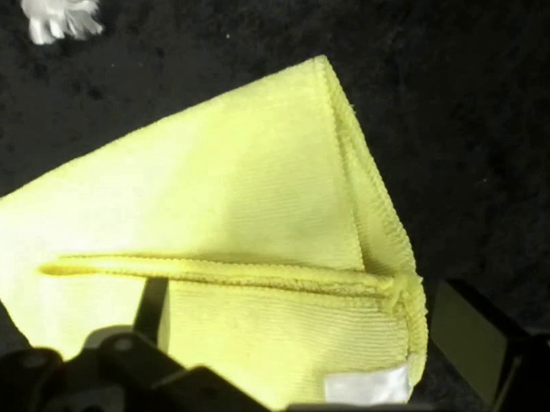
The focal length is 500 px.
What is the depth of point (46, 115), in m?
0.217
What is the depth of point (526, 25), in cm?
17.7
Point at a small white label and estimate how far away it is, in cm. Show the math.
Location: (367, 386)
Endpoints: (323, 394), (409, 382)
Size in the image = sqrt((409 - 323)**2 + (394 - 382)**2) = 87 px
Physical size ~ 3.5 cm
Distance from the camera = focal length * physical size / size in the image = 500 * 3.5 / 87 = 20.1 cm
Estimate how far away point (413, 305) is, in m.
0.205
